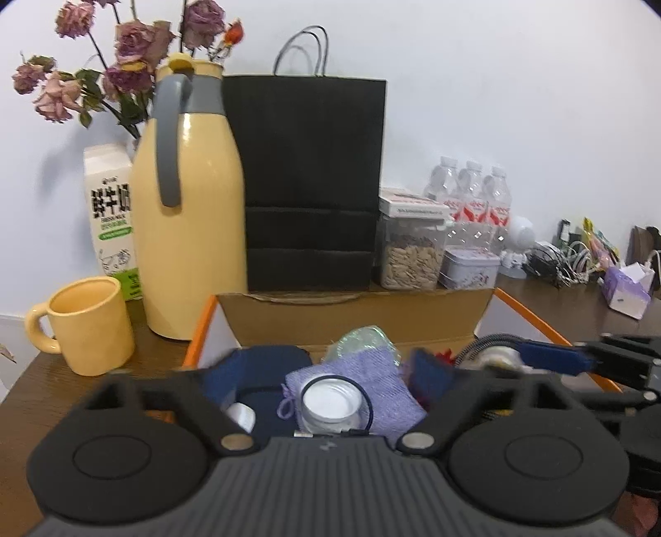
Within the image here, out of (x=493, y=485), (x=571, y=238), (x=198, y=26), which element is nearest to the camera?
(x=493, y=485)

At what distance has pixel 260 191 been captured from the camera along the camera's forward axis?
1.402 ft

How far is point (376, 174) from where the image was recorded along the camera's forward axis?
0.425 metres

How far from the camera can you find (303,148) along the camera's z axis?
410 millimetres

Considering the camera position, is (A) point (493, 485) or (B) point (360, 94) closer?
(A) point (493, 485)

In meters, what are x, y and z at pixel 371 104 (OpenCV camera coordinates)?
(0.061, -0.242, 0.385)

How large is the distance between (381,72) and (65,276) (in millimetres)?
792

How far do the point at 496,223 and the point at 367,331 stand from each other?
1.493ft

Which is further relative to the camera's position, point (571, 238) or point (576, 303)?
point (571, 238)

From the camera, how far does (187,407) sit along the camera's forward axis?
7.1 centimetres

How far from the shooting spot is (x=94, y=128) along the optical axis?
0.419m

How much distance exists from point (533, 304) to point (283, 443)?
0.565 metres

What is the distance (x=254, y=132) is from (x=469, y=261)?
1.305 feet

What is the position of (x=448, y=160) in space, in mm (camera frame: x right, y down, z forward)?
(225, -216, 519)

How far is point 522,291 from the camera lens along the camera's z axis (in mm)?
521

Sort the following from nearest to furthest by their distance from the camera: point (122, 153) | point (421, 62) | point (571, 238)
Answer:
point (122, 153)
point (421, 62)
point (571, 238)

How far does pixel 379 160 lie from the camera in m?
0.418

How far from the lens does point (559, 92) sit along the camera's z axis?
0.499m

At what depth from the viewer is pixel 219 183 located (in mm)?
291

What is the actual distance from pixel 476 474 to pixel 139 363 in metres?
0.334

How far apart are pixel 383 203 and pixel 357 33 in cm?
33.9

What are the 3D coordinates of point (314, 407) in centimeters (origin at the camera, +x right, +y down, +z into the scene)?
(-0.9, 8.3, 18.4)

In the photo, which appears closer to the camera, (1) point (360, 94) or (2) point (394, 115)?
(1) point (360, 94)
